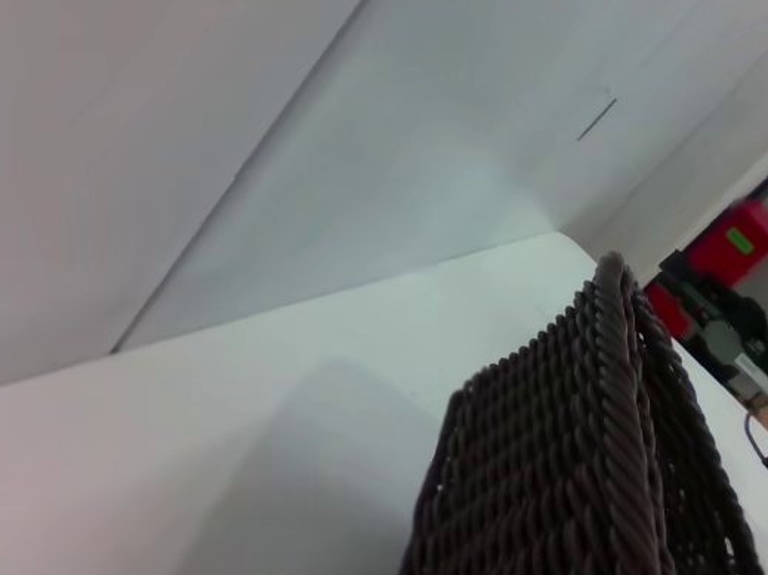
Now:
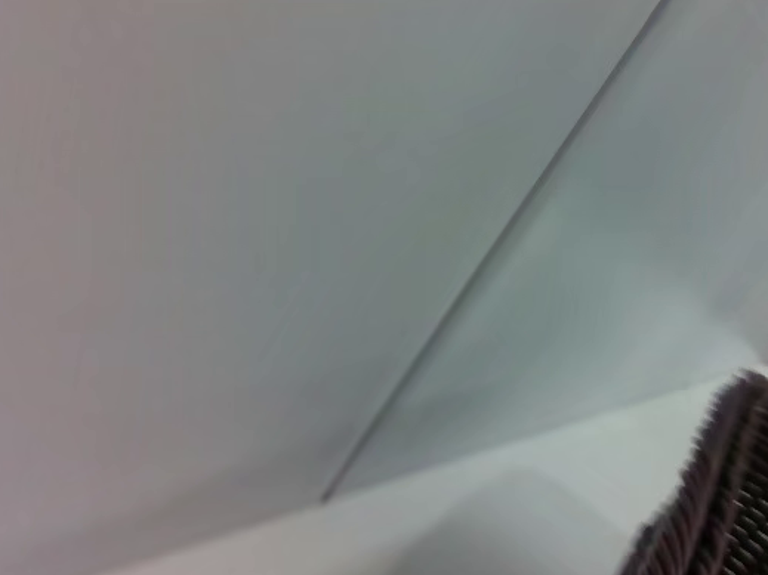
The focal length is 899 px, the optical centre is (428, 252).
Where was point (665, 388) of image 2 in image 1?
[464, 248]
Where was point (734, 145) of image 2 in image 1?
[527, 23]
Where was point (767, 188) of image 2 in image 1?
[560, 65]
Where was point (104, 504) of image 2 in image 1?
out of view
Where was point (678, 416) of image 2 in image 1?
[476, 274]
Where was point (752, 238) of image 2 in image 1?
[547, 112]
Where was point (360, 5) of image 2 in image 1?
out of view
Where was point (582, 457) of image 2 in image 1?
[380, 312]
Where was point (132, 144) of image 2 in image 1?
out of view
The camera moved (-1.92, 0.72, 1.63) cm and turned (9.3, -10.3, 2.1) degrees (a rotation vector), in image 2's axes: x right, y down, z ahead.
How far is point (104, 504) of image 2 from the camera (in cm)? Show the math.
Match in image 1: out of view, so can't triangulate
Depth by eye ≈ 30.4 cm
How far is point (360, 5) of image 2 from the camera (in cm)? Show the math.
Match in image 1: out of view, so can't triangulate
Depth by eye ≈ 23.1 cm
